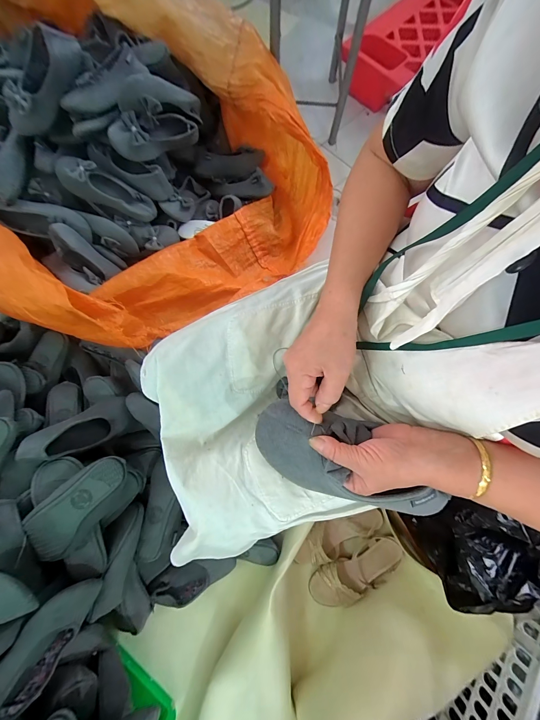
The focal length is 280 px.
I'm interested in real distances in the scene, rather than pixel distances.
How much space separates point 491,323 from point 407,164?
0.19 meters

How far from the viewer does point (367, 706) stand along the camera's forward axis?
503mm

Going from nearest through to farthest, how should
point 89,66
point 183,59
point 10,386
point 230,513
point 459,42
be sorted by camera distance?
point 459,42 → point 230,513 → point 10,386 → point 89,66 → point 183,59

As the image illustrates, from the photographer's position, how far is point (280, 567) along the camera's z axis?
665 millimetres

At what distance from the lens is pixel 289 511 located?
354 mm

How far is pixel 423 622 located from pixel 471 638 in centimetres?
8.8

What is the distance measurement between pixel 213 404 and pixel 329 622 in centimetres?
66.2

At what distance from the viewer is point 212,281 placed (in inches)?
31.65

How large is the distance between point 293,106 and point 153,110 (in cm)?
39.5

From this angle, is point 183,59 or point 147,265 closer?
point 147,265

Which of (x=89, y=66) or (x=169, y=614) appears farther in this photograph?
(x=89, y=66)

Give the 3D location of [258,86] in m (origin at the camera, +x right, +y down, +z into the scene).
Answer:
(-0.033, -0.750, 0.776)

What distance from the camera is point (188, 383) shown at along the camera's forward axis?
385 mm

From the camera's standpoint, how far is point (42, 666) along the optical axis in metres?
0.52

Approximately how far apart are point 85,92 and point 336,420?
1.05 m

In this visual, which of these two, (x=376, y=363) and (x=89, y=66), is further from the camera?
(x=89, y=66)

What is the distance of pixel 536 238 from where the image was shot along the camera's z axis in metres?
0.16

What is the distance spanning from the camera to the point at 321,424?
33.2cm

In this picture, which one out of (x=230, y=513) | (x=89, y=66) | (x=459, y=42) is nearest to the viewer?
(x=459, y=42)

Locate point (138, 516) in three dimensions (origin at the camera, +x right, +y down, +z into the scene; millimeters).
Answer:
(-279, 333, 602)

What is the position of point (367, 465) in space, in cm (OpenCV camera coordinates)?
(9.6, 10.5, 27.9)

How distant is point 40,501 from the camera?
1.781ft

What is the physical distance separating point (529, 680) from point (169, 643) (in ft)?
2.33
